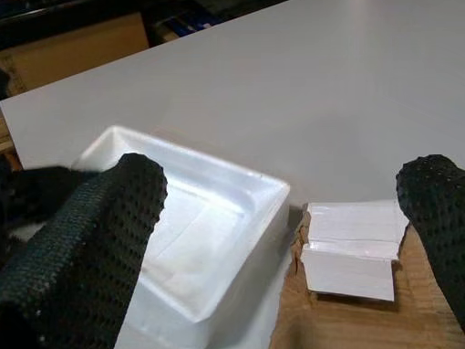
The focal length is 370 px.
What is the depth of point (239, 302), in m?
0.194
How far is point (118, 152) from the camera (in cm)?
31.9
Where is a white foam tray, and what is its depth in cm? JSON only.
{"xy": [225, 208], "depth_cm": 23.1}
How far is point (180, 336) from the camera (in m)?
0.176
